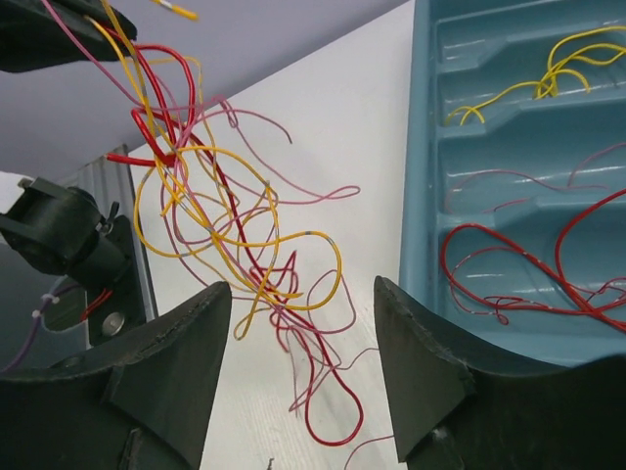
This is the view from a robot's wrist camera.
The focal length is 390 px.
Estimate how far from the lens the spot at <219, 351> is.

0.129 metres.

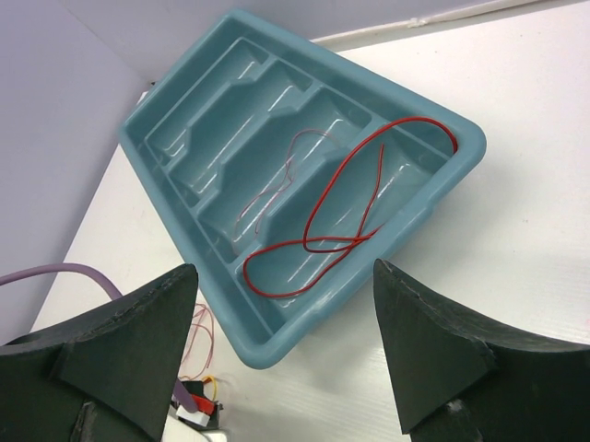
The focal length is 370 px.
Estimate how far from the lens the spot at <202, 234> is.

0.467 metres.

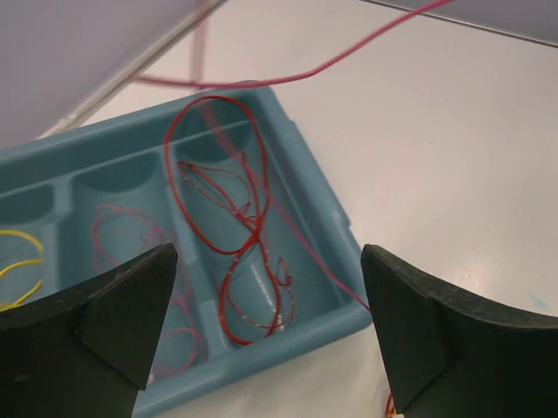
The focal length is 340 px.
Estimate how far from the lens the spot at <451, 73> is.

0.523 metres.

